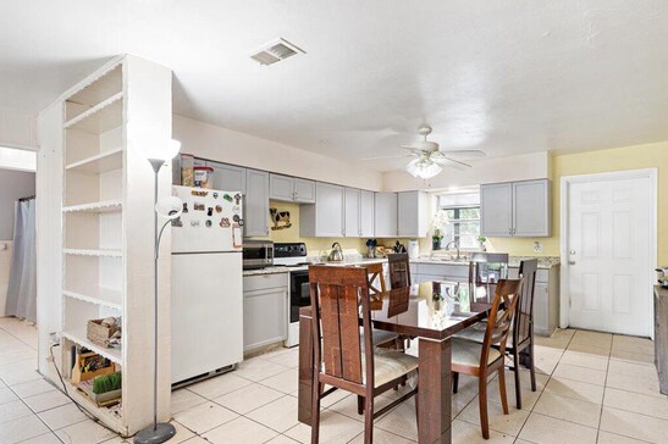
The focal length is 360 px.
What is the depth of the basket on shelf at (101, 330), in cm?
262.7
